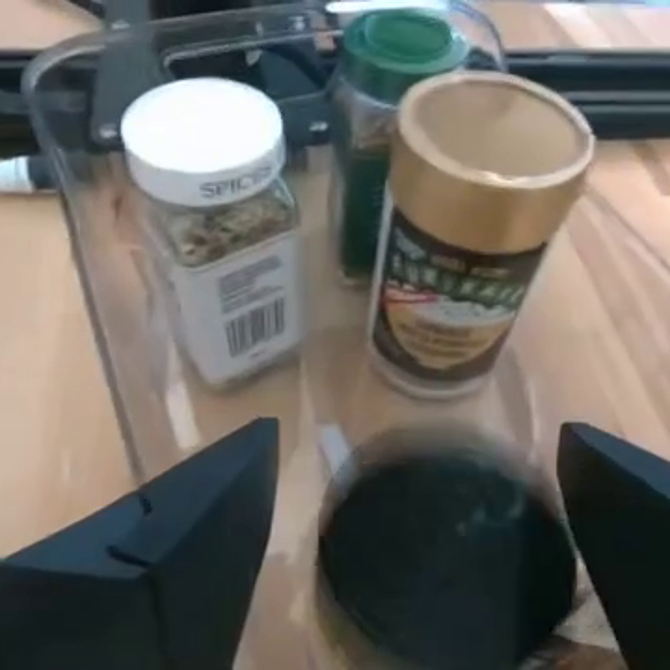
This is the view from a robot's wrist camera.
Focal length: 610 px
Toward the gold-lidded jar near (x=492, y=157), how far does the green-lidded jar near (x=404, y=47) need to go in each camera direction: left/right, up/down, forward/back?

right: 0.023 meters; down: 0.051 meters; back: 0.039 meters

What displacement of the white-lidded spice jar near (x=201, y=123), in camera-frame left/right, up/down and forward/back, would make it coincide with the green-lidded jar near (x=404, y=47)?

right: 0.062 meters; up: 0.039 meters; forward: 0.034 meters

